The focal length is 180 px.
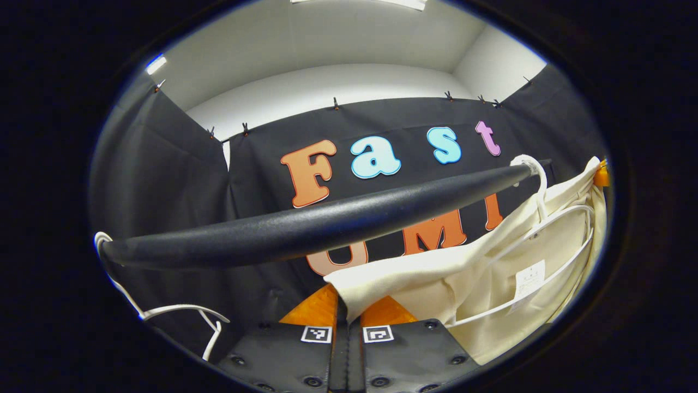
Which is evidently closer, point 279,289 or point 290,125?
point 279,289

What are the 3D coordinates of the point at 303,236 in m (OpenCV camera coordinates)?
(-0.017, 0.016, 0.061)

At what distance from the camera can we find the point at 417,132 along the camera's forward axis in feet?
2.454

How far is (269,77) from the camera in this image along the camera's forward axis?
101.8 centimetres

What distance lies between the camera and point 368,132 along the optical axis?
78.6 centimetres

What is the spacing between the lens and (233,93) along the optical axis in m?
1.032

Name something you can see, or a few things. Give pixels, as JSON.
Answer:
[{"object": "black rail", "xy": [305, 226]}, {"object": "cream garment", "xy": [480, 278]}, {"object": "empty white hanger", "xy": [174, 308]}]

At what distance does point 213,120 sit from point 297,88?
0.791 m

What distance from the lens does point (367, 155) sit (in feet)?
2.463

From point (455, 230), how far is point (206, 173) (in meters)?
1.210

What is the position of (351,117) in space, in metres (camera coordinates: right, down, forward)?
(0.015, -0.483, 0.824)

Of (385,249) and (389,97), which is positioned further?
(389,97)

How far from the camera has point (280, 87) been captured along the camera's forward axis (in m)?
1.003

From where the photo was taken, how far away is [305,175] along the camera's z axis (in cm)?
76.5

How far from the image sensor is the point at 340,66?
1.041m

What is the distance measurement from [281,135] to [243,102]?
70.0 cm

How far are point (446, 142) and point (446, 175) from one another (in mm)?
194

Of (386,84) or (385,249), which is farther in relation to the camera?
(386,84)
